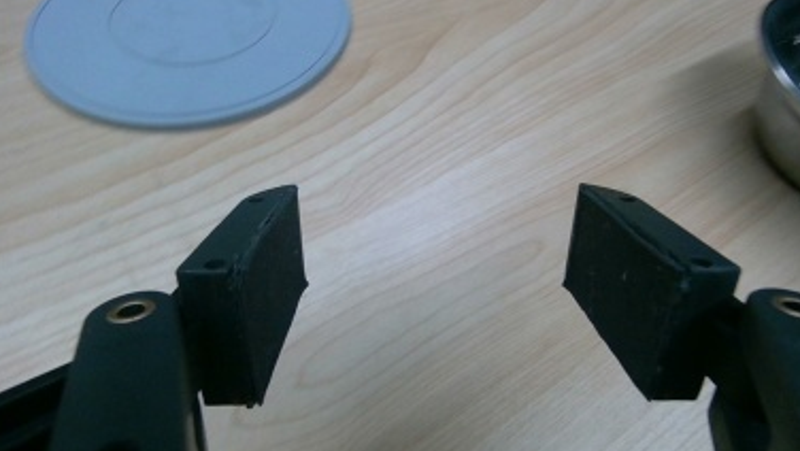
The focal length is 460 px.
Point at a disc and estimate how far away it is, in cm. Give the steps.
Position in the image: (173, 54)
Opposite edges: (26, 54), (339, 54)
Size in the image = 339 - 26 = 313 px
True size ≈ 14.8 cm
Depth = focal length · true size / size in the image = 460 · 14.8 / 313 = 21.8 cm
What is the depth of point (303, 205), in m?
0.187
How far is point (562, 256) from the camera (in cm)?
18.1
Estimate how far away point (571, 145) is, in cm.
21.3
